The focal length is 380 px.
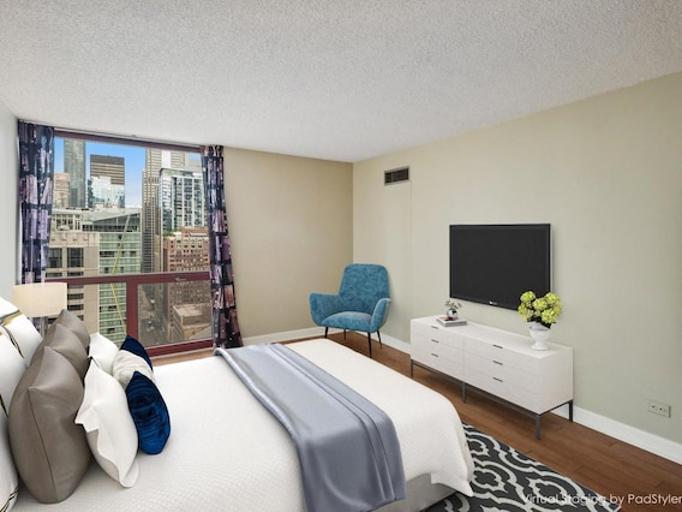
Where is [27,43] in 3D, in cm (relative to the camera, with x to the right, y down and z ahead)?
(-180, -121, 215)

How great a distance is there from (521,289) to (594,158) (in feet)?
3.96

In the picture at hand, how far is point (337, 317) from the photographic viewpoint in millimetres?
4625

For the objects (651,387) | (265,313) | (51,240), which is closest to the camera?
(651,387)

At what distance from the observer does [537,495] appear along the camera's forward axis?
2163mm

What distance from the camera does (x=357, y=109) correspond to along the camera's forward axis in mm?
3274

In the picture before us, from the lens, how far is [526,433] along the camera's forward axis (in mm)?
2871

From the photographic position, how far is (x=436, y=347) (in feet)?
12.1

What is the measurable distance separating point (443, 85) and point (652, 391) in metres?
2.60

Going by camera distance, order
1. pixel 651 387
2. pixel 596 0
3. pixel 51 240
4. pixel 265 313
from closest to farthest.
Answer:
pixel 596 0 < pixel 651 387 < pixel 51 240 < pixel 265 313

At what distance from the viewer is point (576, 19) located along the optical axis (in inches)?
76.3

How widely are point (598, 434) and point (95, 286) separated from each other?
4.92 m

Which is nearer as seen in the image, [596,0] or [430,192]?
[596,0]

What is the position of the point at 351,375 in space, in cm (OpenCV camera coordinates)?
(6, 77, 244)

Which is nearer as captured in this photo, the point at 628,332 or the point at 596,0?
the point at 596,0

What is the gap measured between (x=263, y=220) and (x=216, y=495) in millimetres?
3893

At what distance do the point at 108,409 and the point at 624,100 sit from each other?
12.0ft

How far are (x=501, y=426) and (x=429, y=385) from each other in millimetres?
866

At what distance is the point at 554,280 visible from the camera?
10.7ft

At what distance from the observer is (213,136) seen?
162 inches

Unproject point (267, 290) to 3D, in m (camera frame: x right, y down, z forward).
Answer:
(-0.99, 0.45, 5.04)

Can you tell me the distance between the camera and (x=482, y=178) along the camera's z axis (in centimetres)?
381
